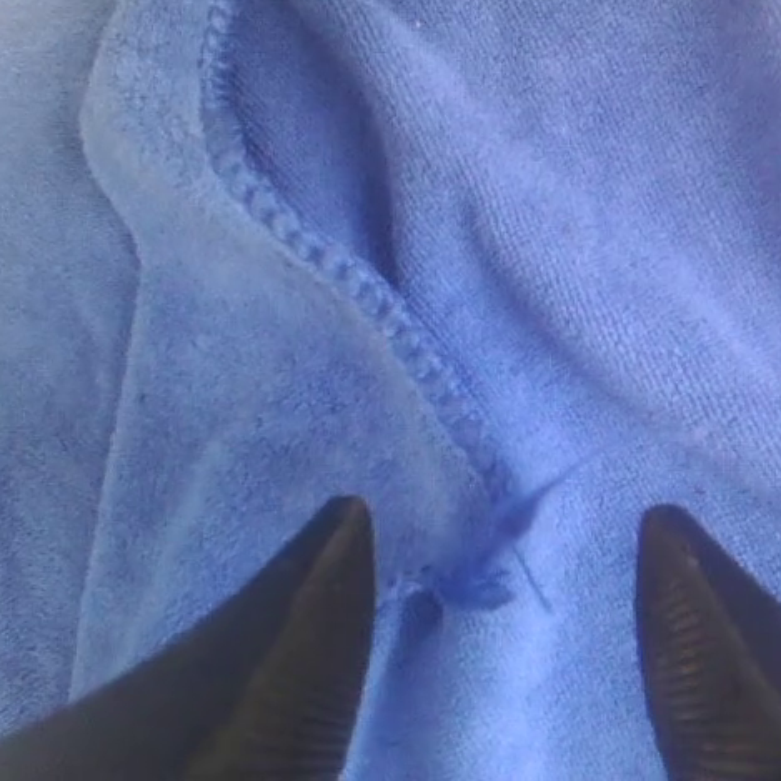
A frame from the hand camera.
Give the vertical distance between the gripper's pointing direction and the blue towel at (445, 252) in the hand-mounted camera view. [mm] Up: 35 millimeters.
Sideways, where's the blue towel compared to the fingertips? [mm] Left: 10 millimeters.
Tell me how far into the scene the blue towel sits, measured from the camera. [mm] 154 millimeters.
